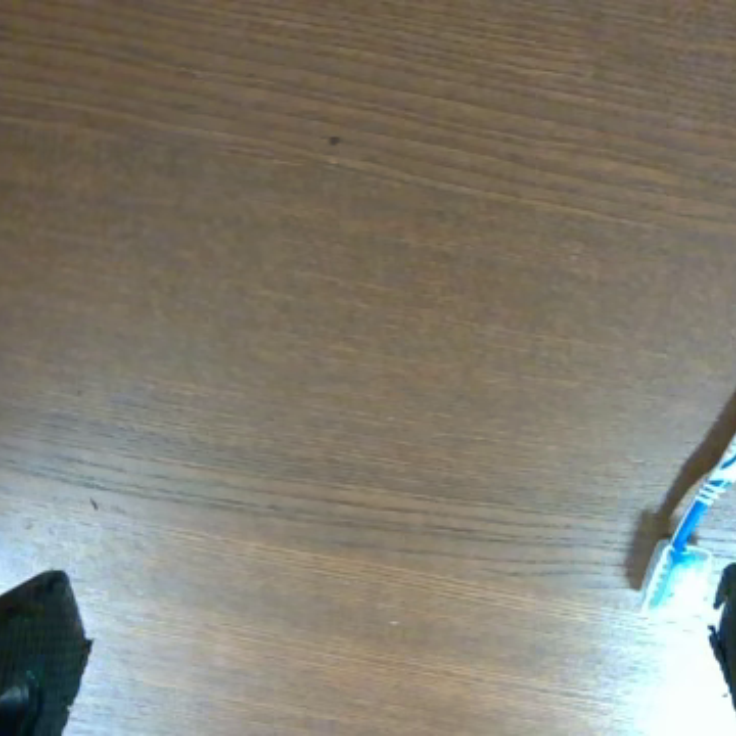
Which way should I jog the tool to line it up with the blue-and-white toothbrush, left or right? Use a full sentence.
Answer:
To reach the blue-and-white toothbrush, the hand has to go right.
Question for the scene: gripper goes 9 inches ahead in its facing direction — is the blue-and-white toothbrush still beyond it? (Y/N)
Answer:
N
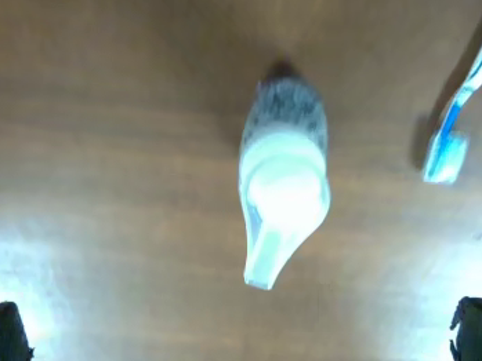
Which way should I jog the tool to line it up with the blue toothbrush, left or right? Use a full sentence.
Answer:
To reach the blue toothbrush, the hand has to go right.
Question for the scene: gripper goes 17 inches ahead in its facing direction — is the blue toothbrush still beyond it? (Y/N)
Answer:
N
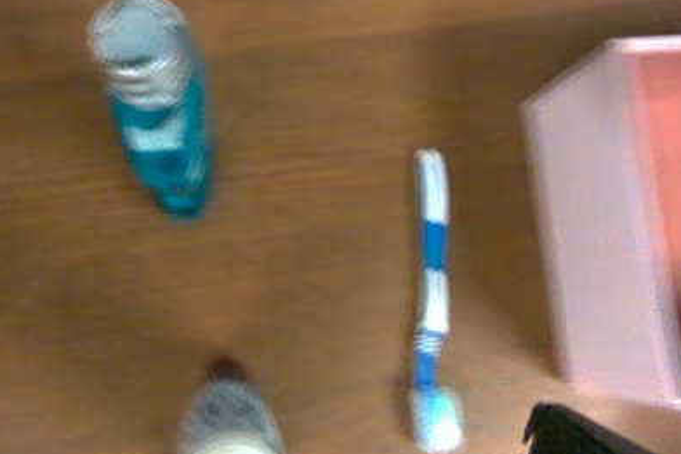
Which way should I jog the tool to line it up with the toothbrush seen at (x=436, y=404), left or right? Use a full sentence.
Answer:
To reach the toothbrush, the hand has to go right.
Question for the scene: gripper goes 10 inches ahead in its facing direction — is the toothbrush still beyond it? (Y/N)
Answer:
N
